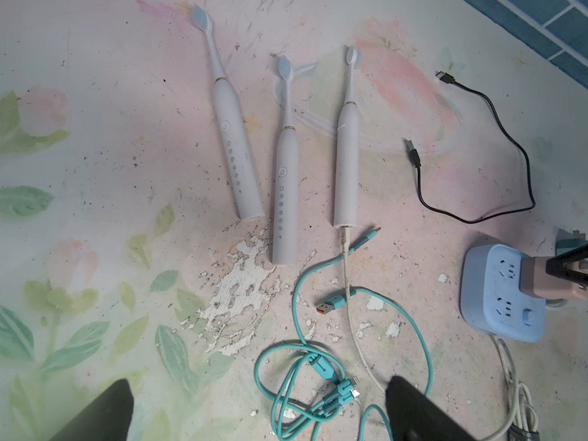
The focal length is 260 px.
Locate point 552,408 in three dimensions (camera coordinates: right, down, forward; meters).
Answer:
(0.330, 0.227, 0.372)

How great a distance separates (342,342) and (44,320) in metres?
0.27

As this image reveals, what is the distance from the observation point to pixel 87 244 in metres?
0.20

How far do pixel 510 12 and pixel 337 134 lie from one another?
0.38 m

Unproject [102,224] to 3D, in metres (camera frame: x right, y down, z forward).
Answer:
(-0.171, 0.003, 0.208)

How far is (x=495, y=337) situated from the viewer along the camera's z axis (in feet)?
1.17

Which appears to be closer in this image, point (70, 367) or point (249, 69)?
point (70, 367)

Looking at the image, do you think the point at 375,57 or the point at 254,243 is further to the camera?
the point at 375,57

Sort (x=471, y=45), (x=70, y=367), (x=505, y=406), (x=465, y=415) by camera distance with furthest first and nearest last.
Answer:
1. (x=471, y=45)
2. (x=505, y=406)
3. (x=465, y=415)
4. (x=70, y=367)

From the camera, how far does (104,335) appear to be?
194mm

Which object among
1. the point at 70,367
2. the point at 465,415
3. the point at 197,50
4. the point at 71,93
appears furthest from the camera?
the point at 465,415

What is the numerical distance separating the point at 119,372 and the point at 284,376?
148 mm

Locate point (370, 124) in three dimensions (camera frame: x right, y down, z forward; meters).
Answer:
(0.090, -0.110, 0.342)

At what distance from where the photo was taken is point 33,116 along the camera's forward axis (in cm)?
20.3

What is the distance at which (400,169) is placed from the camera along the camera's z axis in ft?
1.14

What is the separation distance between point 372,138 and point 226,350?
0.923 ft

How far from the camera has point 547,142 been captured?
0.46 m

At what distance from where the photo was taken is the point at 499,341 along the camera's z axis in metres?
0.35

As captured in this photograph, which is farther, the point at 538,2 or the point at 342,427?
the point at 538,2

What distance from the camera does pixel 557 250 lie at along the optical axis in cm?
42.1

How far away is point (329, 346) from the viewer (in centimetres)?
27.0

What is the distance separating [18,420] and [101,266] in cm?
12.0

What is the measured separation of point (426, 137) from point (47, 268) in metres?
0.44
